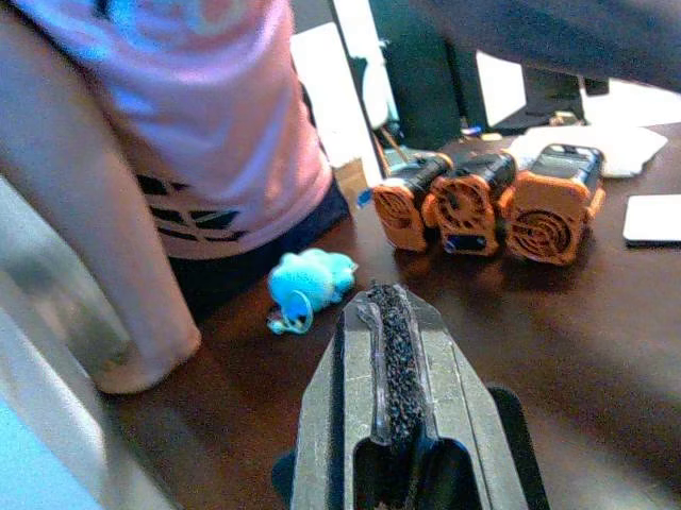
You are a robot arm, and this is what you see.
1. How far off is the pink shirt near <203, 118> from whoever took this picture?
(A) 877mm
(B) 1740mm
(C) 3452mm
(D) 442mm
D
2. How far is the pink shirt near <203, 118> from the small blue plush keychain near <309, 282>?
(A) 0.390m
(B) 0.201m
B
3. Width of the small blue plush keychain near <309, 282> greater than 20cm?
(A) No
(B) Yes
A
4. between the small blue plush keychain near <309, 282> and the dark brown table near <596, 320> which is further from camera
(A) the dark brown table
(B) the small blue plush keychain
B
